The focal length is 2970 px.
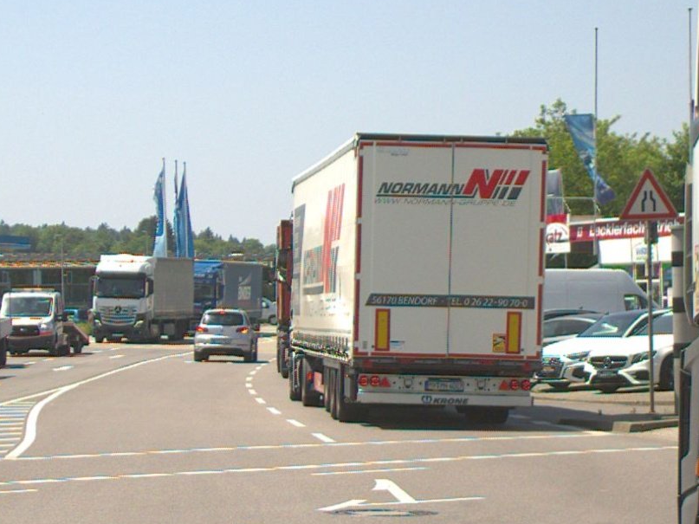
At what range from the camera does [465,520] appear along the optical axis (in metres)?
20.9

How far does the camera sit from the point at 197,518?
21.3 m

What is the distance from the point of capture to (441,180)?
39228 millimetres

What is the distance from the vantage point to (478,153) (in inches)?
1545

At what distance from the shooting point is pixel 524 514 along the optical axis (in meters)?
21.8

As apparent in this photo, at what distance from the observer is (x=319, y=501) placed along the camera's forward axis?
23.4 m

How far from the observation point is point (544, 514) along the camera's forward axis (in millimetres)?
21784

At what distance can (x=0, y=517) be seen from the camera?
70.2ft
